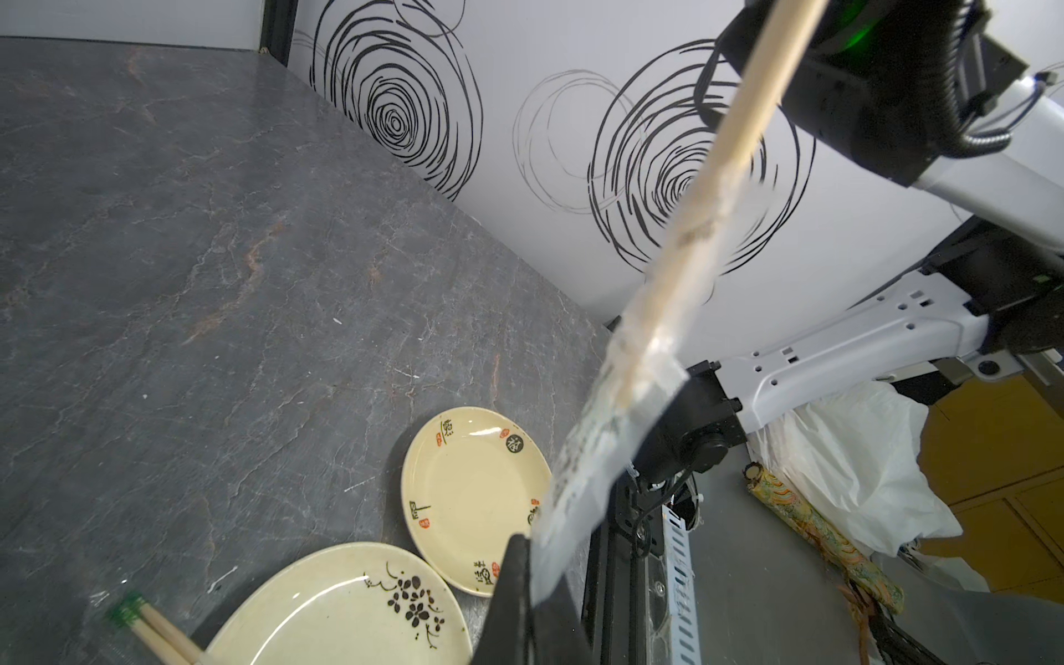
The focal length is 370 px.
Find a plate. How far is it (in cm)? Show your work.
Pixel: (474, 467)
Opposite edges: (426, 560), (510, 420)
Size in the image = √((510 - 426)² + (560 - 420)²) = 163 px
Physical size ≈ 14.3 cm
Depth = focal length · physical size / size in the image = 370 · 14.3 / 163 = 32.5 cm
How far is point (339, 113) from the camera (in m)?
0.587
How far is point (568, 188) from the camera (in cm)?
62.1
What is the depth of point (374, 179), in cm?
53.3
